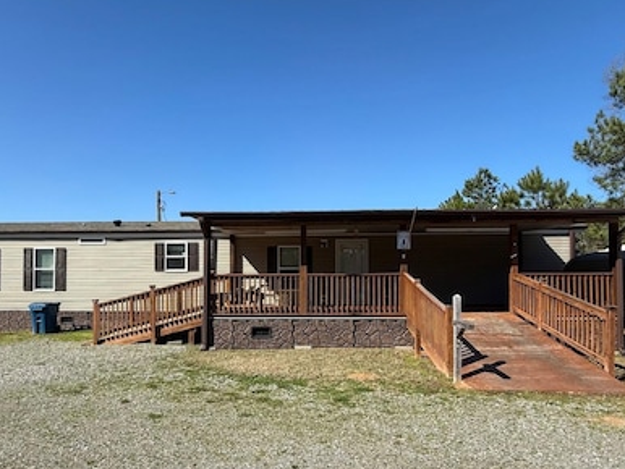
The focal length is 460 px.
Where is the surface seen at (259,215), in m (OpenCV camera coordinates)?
(-1.26, -0.38, 10.55)

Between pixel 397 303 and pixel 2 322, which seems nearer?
pixel 397 303

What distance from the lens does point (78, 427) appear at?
5043 mm

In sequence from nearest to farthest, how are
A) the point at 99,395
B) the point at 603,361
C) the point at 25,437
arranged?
the point at 25,437
the point at 99,395
the point at 603,361

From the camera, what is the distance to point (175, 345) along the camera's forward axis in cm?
1128

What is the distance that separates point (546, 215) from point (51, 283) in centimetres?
1457

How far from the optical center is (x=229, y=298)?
1129 centimetres

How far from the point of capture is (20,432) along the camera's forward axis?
483cm

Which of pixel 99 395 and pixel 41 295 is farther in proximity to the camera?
pixel 41 295

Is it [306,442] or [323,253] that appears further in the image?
[323,253]

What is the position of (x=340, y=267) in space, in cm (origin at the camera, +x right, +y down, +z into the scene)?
(84, 114, 1474)

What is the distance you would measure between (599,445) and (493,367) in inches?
118

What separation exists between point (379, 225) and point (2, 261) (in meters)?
12.3

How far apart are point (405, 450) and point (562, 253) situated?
41.7 feet

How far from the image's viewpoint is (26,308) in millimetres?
14193

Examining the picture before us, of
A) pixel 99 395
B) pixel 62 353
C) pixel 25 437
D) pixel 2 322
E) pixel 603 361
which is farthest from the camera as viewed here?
pixel 2 322

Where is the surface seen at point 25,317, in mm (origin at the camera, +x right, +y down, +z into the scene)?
(-9521, 2786, 14189)

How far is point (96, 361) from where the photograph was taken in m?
9.13

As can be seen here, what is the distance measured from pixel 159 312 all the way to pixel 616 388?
973 cm

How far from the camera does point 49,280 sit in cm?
1449

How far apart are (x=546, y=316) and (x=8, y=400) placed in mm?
9916

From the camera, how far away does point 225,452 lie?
4384mm

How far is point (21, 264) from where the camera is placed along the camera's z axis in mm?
14420
